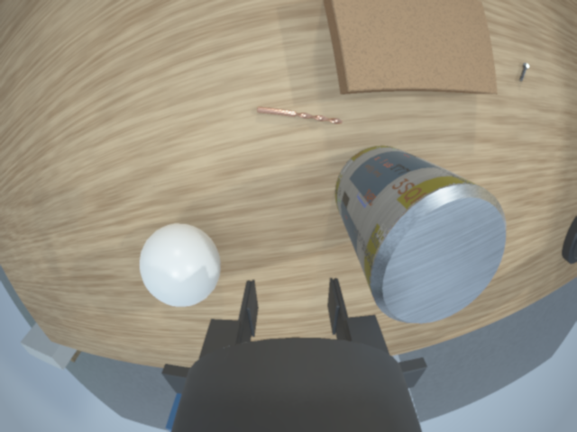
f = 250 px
Which one is deeper in the image, the bolt at column 523, row 71 or the can at column 419, row 233?
the bolt
Which one is deeper in the image, the box at column 411, row 46 or pixel column 69, row 311?
pixel column 69, row 311
Which one is deeper in the image, pixel column 352, row 37 or pixel column 159, row 118?
pixel column 159, row 118
